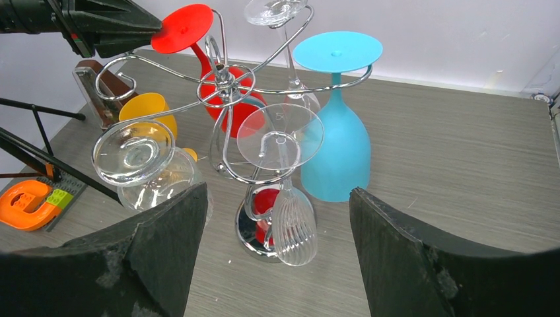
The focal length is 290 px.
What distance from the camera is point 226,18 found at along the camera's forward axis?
739mm

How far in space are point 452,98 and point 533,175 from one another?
0.220m

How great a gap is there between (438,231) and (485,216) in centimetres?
50.1

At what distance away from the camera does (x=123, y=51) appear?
0.321 meters

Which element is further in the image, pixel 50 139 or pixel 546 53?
pixel 50 139

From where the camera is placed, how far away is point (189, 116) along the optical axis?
710 mm

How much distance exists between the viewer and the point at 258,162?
0.619ft

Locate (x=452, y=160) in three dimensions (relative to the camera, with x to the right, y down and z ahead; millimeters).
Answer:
(331, 1, 551)

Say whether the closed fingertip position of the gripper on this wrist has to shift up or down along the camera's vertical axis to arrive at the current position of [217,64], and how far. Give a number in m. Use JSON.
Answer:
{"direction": "up", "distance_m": 0.100}

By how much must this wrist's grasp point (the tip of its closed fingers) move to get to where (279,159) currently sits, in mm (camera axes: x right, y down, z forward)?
(1, -17, 39)

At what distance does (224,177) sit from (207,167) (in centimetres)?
5.1

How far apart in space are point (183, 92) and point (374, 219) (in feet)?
2.461

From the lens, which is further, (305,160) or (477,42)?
(477,42)

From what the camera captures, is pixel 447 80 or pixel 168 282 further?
pixel 447 80

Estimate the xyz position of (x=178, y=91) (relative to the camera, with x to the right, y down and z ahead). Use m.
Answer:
(-0.279, -0.184, 0.770)

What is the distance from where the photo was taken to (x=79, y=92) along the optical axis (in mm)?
831

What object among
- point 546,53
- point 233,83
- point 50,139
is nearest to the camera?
point 233,83

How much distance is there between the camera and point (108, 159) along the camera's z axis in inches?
7.97

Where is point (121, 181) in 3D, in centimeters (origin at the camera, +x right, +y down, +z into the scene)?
(-10.9, 1.5, 19.3)

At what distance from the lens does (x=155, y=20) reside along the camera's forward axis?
0.308 metres

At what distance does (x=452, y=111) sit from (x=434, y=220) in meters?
0.268

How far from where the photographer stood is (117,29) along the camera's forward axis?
0.977ft

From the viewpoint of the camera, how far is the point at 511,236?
459 mm

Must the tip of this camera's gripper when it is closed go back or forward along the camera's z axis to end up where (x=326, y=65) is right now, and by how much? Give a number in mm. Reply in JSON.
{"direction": "forward", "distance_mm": 80}

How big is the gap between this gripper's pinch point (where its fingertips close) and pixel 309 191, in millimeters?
205

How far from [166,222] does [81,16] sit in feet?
0.971

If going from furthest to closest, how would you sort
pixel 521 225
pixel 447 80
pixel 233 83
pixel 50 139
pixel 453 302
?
pixel 50 139 > pixel 447 80 > pixel 521 225 > pixel 233 83 > pixel 453 302
